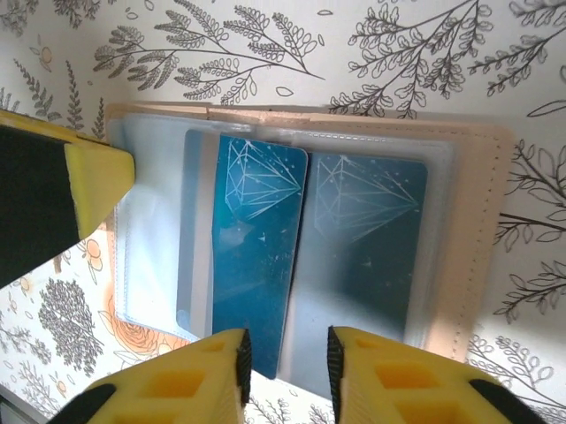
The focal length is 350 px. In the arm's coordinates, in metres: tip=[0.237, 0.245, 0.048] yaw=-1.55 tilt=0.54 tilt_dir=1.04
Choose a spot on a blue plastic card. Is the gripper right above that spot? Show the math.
Blue plastic card: at (256, 256)
Where the gripper would land: (330, 297)
Error right in the image ≈ -0.026 m
Error up in the image ≈ 0.014 m
Image right, in the arm's axes = (cos(yaw), sin(yaw)) = (cos(-1.55), sin(-1.55)) = (0.021, -1.000)
Image up, in the arm's axes = (-sin(yaw), cos(yaw)) = (1.000, 0.021)
Move = error right × image right + error up × image up = -0.026 × (0.021, -1.000) + 0.014 × (1.000, 0.021) = (0.013, 0.026) m
New position = tip + move = (0.237, 0.245) + (0.013, 0.026) = (0.250, 0.271) m
Distance to move = √(0.013² + 0.026²) = 0.029 m
Lined up (within 0.02 m)? 0.029 ≥ 0.02, so no
